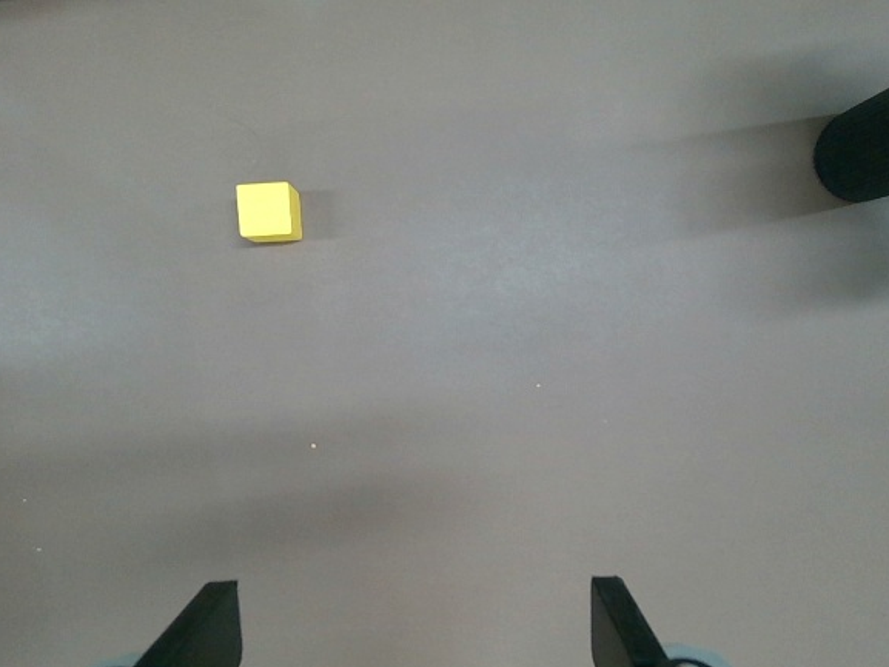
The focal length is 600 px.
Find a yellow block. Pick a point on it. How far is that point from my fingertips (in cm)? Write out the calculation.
Where the fingertips would meet: pixel (415, 589), depth ≈ 16.4 cm
Yellow block: pixel (268, 207), depth ≈ 55.9 cm
Forward = object depth - fingertip depth = 55.9 - 16.4 = 39.5 cm
Right of the fingertips ≈ -16.4 cm
Down from the fingertips ≈ -21.5 cm
Distance = √(forward² + right² + down²) = √(39.5² + (-16.4)² + (-21.5)²) = 47.9 cm
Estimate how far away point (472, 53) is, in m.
0.601
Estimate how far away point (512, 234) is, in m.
0.616
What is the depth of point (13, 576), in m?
0.632
